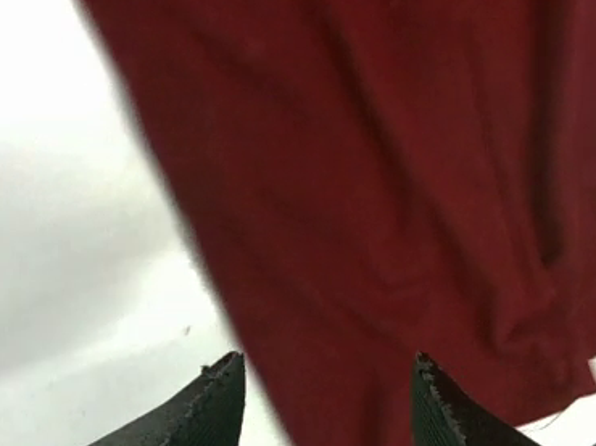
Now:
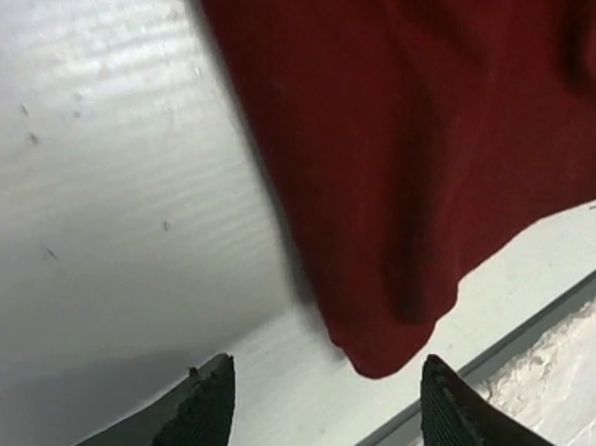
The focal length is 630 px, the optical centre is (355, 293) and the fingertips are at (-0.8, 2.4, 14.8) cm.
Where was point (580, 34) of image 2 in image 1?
[491, 328]
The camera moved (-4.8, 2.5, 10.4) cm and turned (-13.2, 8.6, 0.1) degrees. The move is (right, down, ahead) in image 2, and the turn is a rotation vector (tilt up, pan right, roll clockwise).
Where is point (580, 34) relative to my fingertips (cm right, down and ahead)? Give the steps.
In image 1: (491, 328)
Lens distortion: small
Corrected for the turn = (491, 328) rotated by (13.2, -8.6, -0.1) degrees = (395, 182)
Disparity in x = 395 - 580 = -185 px
Pixels from centre = 395 - 355 = 40 px
Depth = (focal length · move right - pixels from centre · move ahead) / disparity = (630 · (-4.8) - 40 · 10.4) / (-185) = (-3024 - 416) / (-185) = -3440 / (-185) = 18.6 cm
Right of the camera = (x - centre x) · depth / focal length = (580 - 355) · 18.6 / 630 = 6.6 cm
Down from the camera = (y - centre y) · depth / focal length = (34 - 293) · 18.6 / 630 = -7.6 cm
Offset = (right, down, depth) - fingertips = (6.6, -7.6, 18.6) - (-0.8, 2.4, 14.8) = (7.4, -10.0, 3.8) cm
Between the fingers? no
